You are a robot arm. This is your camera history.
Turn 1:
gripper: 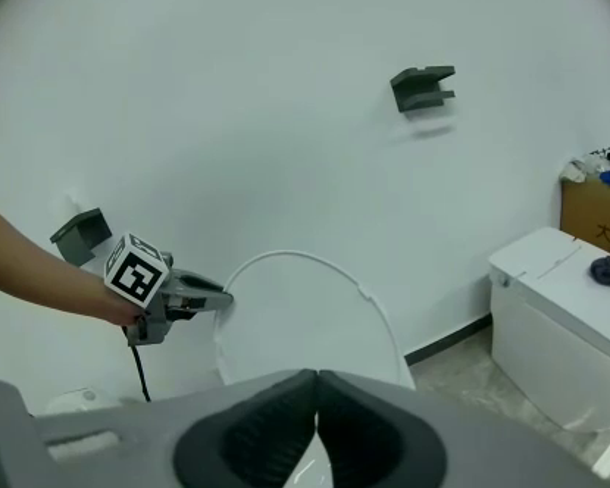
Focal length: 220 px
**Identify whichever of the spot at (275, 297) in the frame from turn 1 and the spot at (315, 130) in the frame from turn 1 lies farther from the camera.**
The spot at (315, 130) in the frame from turn 1 is deeper.

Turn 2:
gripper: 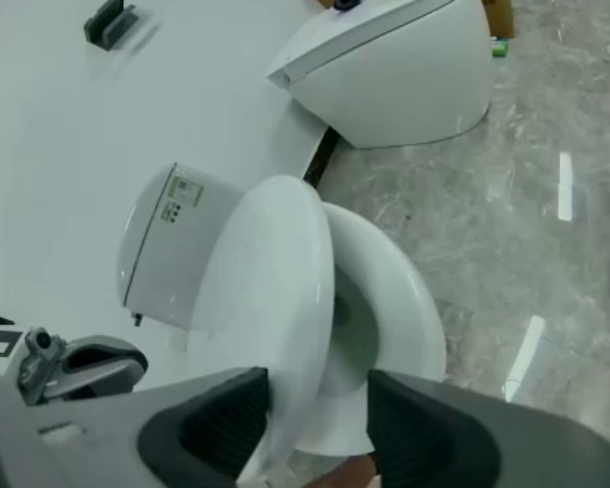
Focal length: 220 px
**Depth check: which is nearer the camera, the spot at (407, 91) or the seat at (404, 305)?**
Pretty sure it's the seat at (404, 305).

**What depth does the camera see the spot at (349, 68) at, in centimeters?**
The camera is 54.5cm from the spot at (349, 68).

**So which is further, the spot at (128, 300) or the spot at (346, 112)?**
The spot at (346, 112), it's more distant.

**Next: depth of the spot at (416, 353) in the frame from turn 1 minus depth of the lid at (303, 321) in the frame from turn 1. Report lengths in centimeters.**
The spot at (416, 353) in the frame from turn 1 is 49.0cm farther back.

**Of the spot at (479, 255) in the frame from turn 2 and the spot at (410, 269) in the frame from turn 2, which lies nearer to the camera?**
The spot at (410, 269) in the frame from turn 2 is closer to the camera.

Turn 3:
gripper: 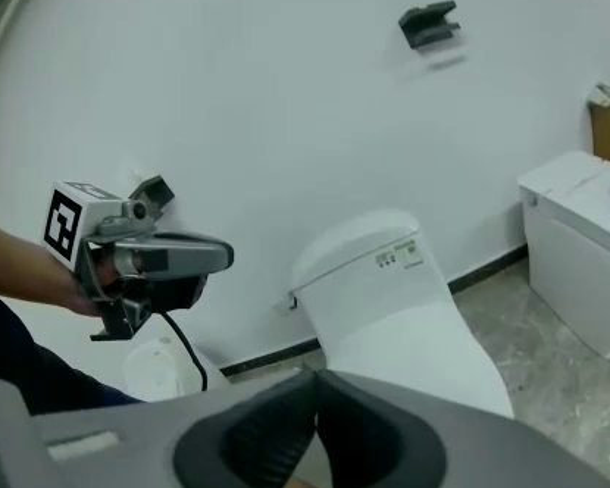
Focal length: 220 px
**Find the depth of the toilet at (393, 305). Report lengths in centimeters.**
It's about 56.6cm away.

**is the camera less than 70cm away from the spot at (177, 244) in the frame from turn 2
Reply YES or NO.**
YES.

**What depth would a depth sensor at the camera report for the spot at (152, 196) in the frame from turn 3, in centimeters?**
Somewhere near 73.6cm.

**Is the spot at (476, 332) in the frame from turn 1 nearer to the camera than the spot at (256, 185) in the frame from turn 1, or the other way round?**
The spot at (256, 185) in the frame from turn 1.

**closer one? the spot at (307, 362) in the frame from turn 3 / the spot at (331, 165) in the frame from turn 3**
Should be the spot at (331, 165) in the frame from turn 3.

